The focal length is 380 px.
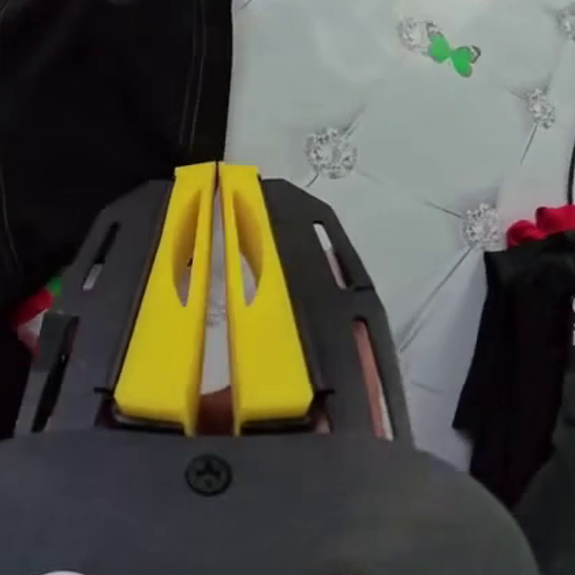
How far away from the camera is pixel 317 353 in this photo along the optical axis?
0.246 ft

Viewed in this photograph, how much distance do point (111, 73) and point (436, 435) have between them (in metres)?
0.350

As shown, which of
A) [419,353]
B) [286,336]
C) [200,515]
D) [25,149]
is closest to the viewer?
[200,515]

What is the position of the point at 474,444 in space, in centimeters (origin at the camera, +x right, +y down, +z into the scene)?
(14.5, 12.5, 27.8)

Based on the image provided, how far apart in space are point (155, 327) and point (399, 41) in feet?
0.935

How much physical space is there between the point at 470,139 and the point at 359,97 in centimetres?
9.3

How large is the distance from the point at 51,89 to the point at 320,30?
0.669 ft

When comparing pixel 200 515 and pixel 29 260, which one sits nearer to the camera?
pixel 200 515

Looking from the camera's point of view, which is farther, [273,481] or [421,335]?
[421,335]

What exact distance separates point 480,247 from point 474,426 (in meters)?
0.128

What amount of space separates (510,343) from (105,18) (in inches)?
14.14

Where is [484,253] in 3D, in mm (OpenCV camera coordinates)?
(145, -18, 271)

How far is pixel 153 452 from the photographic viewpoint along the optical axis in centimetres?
5.3

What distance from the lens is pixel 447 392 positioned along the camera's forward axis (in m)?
0.277

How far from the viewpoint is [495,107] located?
0.269 m

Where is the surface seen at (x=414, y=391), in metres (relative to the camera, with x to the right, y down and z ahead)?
(0.091, 0.075, 0.272)

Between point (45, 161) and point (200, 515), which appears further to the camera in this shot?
point (45, 161)

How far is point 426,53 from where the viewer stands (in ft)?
0.839

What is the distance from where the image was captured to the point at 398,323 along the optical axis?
264mm

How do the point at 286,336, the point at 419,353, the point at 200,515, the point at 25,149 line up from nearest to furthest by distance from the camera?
the point at 200,515 < the point at 286,336 < the point at 25,149 < the point at 419,353

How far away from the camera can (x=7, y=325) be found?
0.722 ft

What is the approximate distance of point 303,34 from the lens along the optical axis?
0.239 m

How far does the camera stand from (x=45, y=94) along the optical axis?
206 mm
